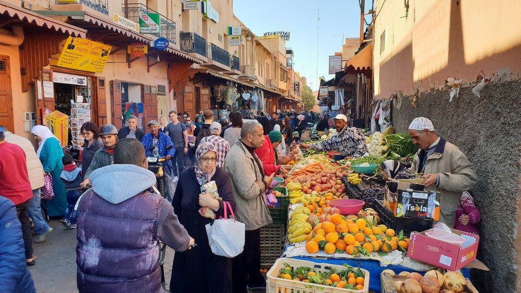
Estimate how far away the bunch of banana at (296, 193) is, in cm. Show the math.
Edge pixels: (294, 181), (294, 204)
Actual size ≈ 34.1 cm
Apparent size = 204 - 181 = 23 px
Focal length ≈ 350 px
Depth = focal length × actual size / apparent size = 350 × 34.1 / 23 = 518.9 cm
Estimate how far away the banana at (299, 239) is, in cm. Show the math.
Edge pixels: (288, 241), (307, 236)
Actual size ≈ 20.6 cm
Apparent size = √((307 - 288)² + (241 - 236)²) = 20 px
Depth = focal length × actual size / apparent size = 350 × 20.6 / 20 = 360.5 cm
